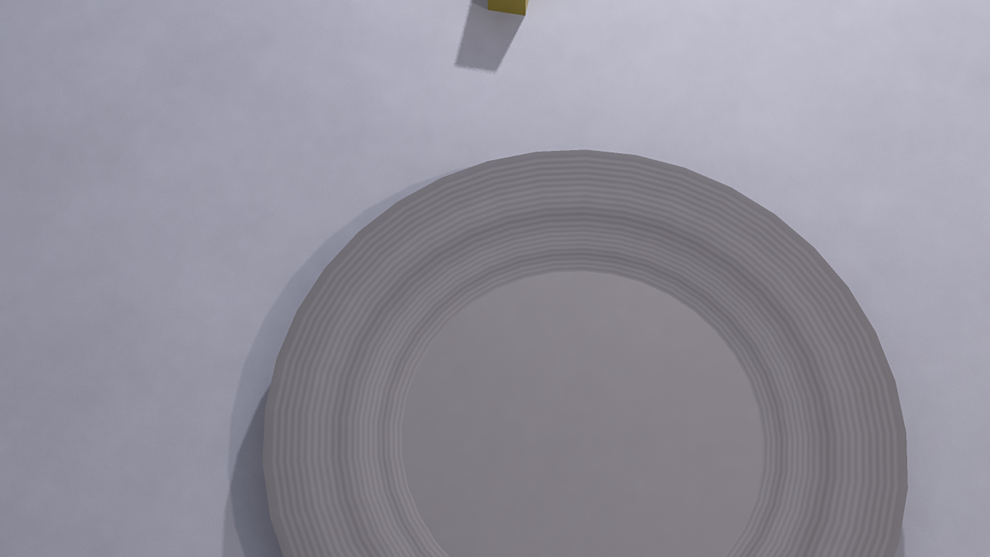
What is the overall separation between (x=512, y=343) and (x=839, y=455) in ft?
0.47

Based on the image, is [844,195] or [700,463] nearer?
[700,463]

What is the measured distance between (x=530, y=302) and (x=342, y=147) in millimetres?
122

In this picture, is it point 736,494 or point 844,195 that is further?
point 844,195

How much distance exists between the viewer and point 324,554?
0.46m

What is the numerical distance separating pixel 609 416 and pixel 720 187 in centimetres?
11.7

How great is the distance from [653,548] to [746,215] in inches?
6.06

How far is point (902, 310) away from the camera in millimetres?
519

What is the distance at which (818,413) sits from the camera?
48.6 cm

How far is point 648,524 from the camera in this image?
473 millimetres

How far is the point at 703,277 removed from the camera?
517mm

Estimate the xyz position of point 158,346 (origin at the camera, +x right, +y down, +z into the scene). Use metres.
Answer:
(-0.148, 0.030, 0.513)

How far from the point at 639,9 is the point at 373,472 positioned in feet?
0.90

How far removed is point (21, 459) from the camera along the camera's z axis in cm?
49.1

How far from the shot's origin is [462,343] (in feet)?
1.67

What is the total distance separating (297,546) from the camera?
457 millimetres

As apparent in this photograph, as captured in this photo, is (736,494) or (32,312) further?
(32,312)

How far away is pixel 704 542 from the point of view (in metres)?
0.47

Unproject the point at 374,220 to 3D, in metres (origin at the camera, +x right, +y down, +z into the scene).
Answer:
(-0.054, -0.026, 0.520)

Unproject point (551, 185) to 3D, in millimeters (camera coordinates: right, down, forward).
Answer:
(25, -42, 531)
